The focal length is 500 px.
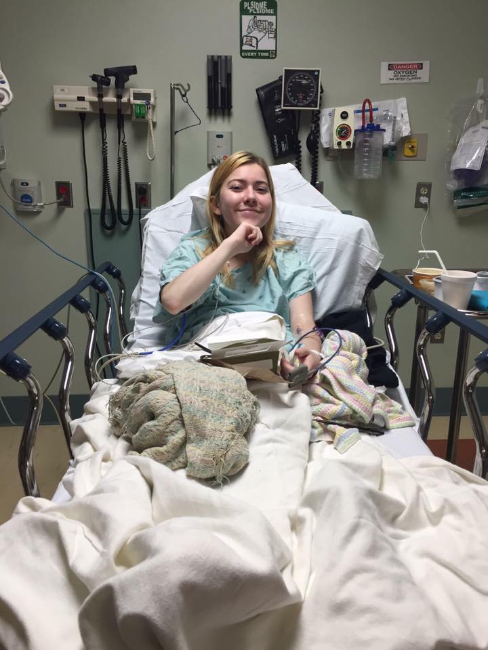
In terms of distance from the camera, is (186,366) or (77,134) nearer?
(186,366)

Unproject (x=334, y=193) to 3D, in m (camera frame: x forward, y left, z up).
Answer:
(2.48, -0.45, 0.65)

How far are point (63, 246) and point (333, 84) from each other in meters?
1.50

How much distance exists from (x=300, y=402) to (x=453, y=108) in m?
1.90

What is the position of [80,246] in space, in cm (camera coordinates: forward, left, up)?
(246, 80, 38)

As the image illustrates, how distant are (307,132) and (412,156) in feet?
1.72

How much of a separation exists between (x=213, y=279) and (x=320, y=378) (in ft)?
1.82

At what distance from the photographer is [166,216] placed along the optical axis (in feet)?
6.69

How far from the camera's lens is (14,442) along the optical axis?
8.04 ft

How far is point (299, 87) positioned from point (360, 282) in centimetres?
102

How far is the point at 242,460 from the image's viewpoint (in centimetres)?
100

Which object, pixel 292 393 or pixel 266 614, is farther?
pixel 292 393

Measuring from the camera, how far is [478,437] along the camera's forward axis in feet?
3.64

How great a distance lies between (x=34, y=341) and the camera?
8.42ft

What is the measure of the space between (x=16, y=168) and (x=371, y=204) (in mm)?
1706

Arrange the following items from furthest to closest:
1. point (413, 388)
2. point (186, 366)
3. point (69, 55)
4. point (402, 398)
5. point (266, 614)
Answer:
point (69, 55), point (413, 388), point (402, 398), point (186, 366), point (266, 614)

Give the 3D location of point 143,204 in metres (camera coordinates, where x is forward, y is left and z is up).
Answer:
(2.42, 0.49, 0.58)

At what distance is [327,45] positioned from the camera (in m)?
2.30

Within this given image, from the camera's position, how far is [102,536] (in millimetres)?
736

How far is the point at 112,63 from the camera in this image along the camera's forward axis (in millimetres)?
2260

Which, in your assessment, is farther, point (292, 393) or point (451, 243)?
point (451, 243)

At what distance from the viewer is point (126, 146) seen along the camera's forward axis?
92.1 inches

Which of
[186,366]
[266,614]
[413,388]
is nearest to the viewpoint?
[266,614]
